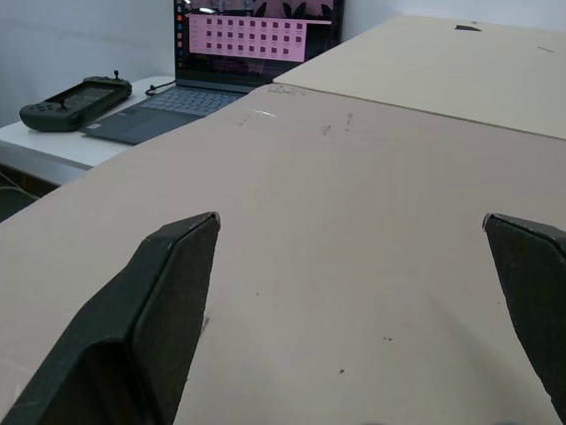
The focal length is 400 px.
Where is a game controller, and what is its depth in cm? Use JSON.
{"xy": [72, 104], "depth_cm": 62.3}
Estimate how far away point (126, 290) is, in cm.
6.5
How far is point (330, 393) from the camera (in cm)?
11.2
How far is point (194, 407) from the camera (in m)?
0.10
